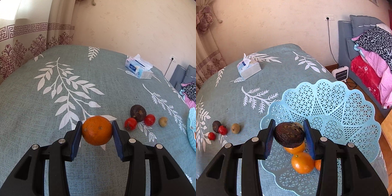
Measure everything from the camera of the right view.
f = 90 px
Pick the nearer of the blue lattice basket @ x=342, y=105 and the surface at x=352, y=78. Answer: the blue lattice basket @ x=342, y=105
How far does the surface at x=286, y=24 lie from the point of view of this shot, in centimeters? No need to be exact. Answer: ~87 cm
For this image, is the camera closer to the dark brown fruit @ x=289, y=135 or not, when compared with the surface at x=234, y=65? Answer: yes
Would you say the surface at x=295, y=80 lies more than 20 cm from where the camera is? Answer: yes
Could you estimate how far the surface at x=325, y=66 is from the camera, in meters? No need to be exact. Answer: ~1.47 m
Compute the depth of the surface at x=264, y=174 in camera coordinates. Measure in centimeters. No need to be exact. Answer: ~13 cm
